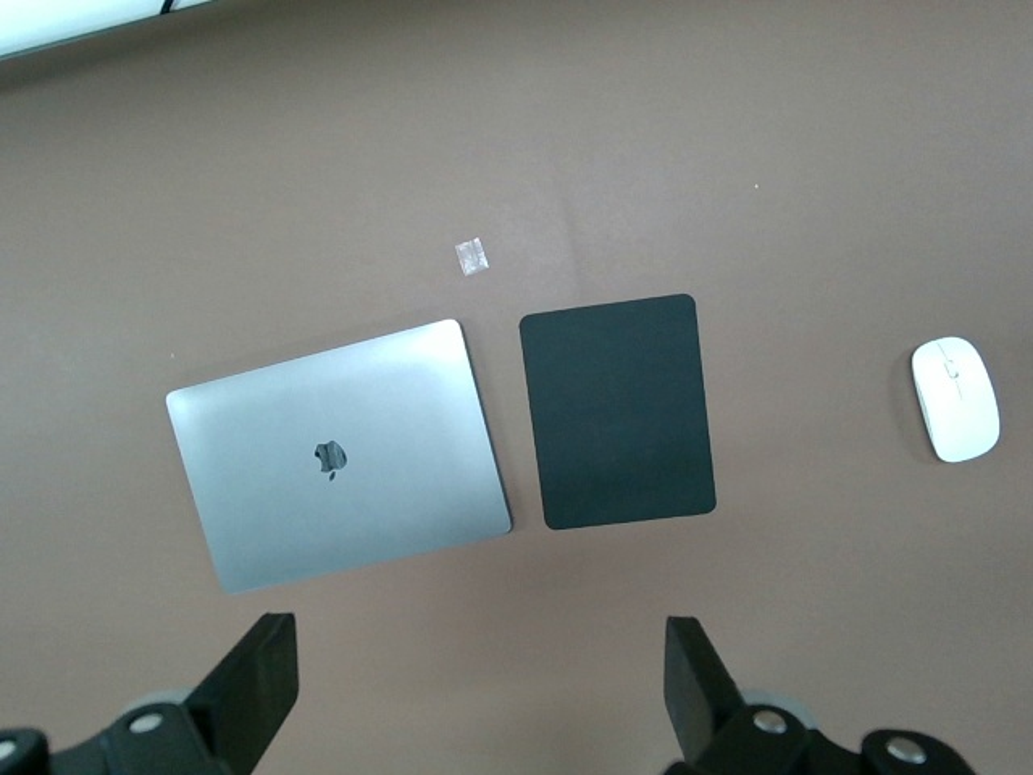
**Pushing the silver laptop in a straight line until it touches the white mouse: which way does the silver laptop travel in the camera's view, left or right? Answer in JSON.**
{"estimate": "right"}

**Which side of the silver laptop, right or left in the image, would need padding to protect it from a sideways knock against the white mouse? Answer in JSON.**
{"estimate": "right"}

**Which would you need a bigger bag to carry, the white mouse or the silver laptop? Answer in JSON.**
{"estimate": "the silver laptop"}

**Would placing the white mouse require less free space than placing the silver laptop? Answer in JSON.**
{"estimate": "yes"}

